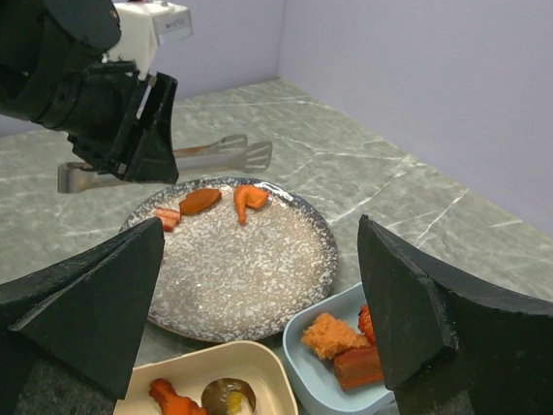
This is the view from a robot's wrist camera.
Distance-wise, which is closer to the fingertips: the food at column 229, row 396 or the round silvery speckled plate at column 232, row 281? the food
